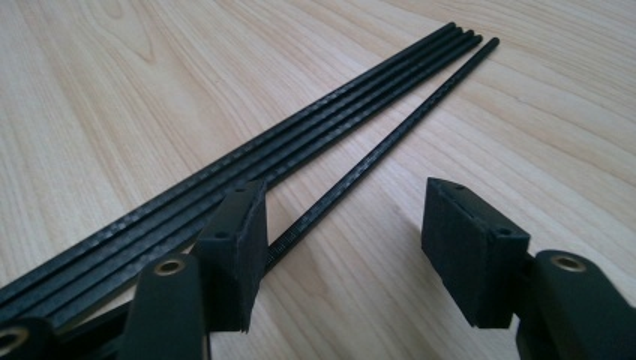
Which one is less deep in the scene, point [182, 282] or the stray chopstick at pixel [389, 141]?
point [182, 282]

Of point [311, 78] and point [351, 149], which one is farther from the camera?
point [311, 78]

I need to know which is nearer the camera, point [33, 201] or point [243, 195].
point [243, 195]

How far is point [216, 195] from me, looking through this camera?
~118 mm

